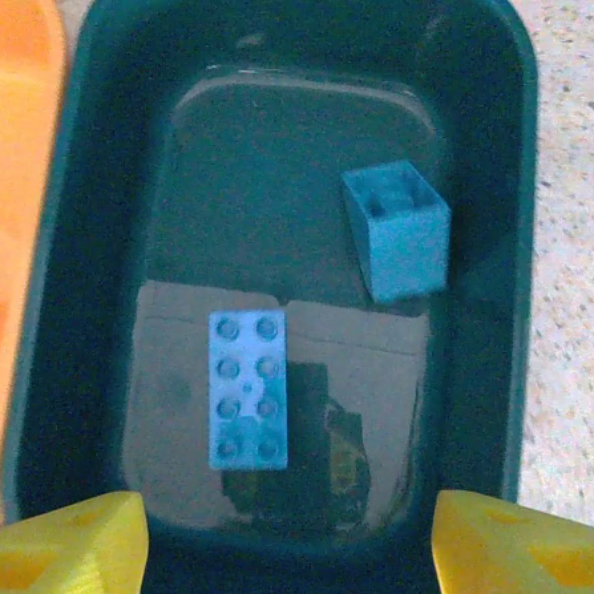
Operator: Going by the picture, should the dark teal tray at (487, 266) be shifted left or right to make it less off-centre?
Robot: Left.
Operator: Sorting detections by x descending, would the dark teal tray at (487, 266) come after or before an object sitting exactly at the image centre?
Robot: Before.
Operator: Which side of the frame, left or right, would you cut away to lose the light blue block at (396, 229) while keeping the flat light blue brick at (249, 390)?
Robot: Right.
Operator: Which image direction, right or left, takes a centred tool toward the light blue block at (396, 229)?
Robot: Right.
